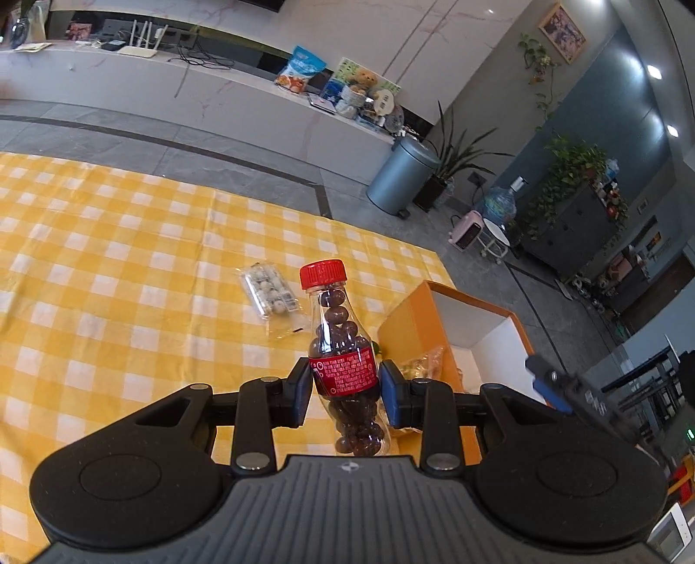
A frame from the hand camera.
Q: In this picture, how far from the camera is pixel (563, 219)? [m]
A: Seen from the camera, pixel (563, 219) lies at a depth of 2.22 m.
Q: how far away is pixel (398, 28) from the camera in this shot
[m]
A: In this image, the depth of pixel (398, 28) is roughly 1.30 m.
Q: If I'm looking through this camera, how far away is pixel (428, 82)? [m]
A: The depth of pixel (428, 82) is 1.58 m.
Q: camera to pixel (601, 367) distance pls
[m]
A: The z-distance from the camera to pixel (601, 367) is 2.22 m.
